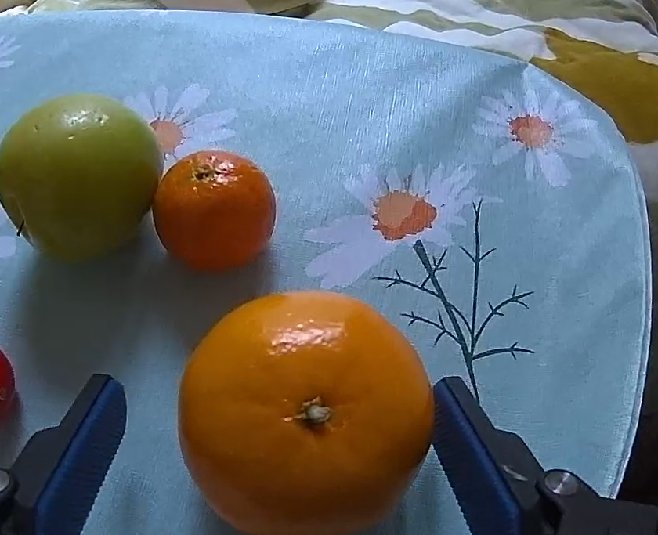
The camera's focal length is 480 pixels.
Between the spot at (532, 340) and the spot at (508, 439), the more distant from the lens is the spot at (532, 340).
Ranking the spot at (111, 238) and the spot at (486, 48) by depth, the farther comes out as the spot at (486, 48).
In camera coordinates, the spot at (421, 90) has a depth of 190 millimeters.
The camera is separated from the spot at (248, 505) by 86 millimeters.
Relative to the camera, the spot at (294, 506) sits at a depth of 85 millimeters.
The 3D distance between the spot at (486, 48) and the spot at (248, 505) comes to 420 millimeters.
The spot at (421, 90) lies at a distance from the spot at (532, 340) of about 110 millimeters.
